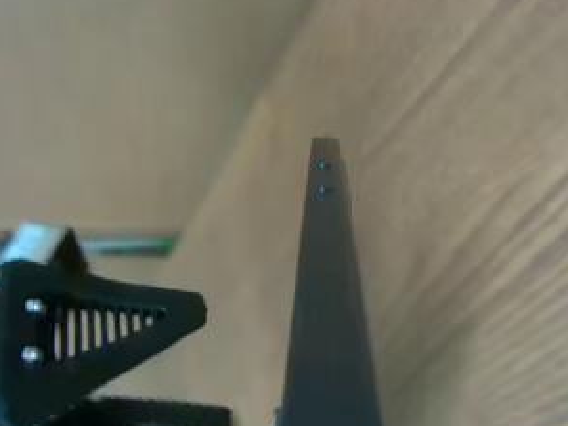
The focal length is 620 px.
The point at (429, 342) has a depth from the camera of 37 cm.
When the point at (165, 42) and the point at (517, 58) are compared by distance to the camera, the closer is the point at (517, 58).
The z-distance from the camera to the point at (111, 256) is 103 cm.
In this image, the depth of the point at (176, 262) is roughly 90 cm.
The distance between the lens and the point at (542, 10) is 30 cm.
